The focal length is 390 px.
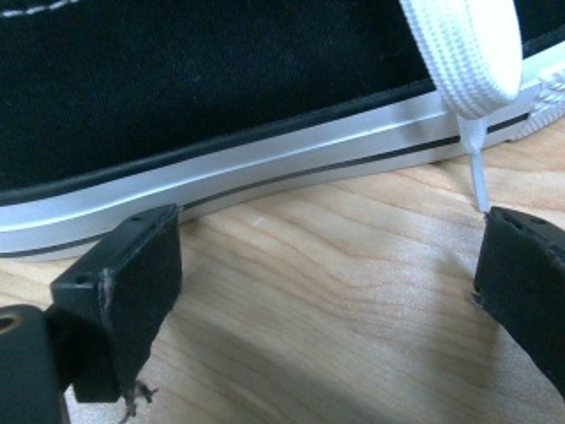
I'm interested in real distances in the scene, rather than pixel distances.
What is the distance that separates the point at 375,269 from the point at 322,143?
37 millimetres

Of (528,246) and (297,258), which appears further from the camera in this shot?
(297,258)

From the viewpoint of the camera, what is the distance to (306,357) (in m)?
0.094

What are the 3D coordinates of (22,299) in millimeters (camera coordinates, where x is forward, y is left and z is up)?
(102, 69, -23)

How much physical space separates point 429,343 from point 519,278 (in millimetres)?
30

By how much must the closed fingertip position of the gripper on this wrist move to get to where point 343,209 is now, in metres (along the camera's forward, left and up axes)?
(0.001, -0.007, 0.007)

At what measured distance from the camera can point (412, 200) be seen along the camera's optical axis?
0.374ft

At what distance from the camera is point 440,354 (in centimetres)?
9.4

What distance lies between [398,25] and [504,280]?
0.061m

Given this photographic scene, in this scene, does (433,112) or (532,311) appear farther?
(433,112)

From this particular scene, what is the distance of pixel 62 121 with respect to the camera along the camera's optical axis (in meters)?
0.074

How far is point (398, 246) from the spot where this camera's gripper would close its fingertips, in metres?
0.022

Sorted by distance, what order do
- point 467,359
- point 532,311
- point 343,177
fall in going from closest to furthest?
point 532,311 < point 467,359 < point 343,177

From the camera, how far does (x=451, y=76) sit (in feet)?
0.238

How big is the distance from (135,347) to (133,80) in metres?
0.050

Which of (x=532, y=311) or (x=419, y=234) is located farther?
(x=419, y=234)

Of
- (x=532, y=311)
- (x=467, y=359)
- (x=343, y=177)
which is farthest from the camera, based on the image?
(x=343, y=177)

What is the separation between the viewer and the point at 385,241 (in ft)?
0.354

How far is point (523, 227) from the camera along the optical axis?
75 millimetres

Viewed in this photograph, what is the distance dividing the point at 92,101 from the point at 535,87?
0.352 ft

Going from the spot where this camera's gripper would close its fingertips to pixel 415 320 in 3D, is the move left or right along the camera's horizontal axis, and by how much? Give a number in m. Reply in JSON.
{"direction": "right", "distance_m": 0.023}

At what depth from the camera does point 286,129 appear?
8.9 centimetres

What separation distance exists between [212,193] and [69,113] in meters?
0.037

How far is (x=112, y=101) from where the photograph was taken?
2.98 inches

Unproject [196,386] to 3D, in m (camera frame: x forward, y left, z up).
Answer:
(0.092, 0.020, -0.042)

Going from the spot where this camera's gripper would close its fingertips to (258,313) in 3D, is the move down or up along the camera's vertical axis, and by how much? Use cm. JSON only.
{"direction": "down", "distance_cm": 2.0}

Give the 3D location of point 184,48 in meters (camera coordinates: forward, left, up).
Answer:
(0.076, 0.019, 0.032)
